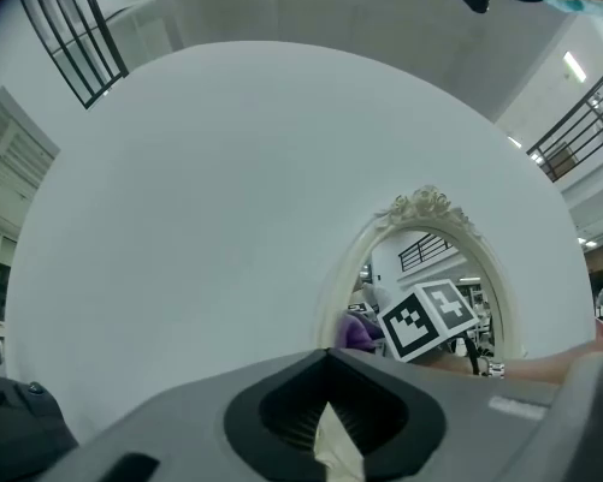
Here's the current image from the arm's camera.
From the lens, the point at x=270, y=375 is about 0.070 m away.
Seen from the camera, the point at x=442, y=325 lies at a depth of 0.127 m.
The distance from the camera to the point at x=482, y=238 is 0.343 m.
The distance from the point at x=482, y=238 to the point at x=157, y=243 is 0.764 m.
